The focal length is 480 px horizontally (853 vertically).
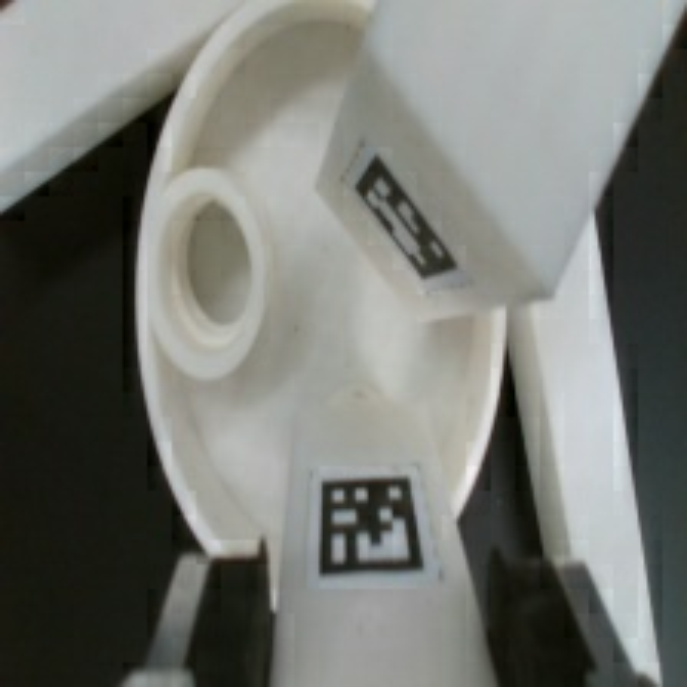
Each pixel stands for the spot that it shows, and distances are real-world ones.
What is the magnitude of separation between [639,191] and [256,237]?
125 mm

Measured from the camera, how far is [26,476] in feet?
0.549

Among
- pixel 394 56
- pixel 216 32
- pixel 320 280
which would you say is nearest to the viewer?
pixel 394 56

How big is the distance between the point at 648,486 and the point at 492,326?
7.6cm

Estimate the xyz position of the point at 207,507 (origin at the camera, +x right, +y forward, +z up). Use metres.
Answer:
(-0.042, 0.144, -0.028)

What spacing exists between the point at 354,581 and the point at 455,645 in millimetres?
17

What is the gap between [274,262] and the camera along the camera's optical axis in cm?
15.5

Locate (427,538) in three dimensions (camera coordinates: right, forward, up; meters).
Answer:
(0.014, 0.086, -0.020)

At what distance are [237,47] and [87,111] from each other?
1.59 inches

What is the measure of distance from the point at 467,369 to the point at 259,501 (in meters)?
0.072

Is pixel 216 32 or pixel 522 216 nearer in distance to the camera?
pixel 522 216

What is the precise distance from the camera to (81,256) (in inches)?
6.28

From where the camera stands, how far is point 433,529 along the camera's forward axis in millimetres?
88

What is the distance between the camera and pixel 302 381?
16.0 cm

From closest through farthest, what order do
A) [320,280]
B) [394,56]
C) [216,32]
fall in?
[394,56] → [216,32] → [320,280]

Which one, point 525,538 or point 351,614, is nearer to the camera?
point 351,614

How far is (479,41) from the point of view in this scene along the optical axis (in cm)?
6.9

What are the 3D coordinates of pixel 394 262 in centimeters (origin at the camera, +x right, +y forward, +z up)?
(1.2, 12.3, 1.1)

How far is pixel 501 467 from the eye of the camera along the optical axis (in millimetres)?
170

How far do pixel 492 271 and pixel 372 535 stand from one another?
0.033 m

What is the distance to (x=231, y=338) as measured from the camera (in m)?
0.139

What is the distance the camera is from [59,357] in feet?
0.535

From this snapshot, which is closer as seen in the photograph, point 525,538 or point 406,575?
point 406,575
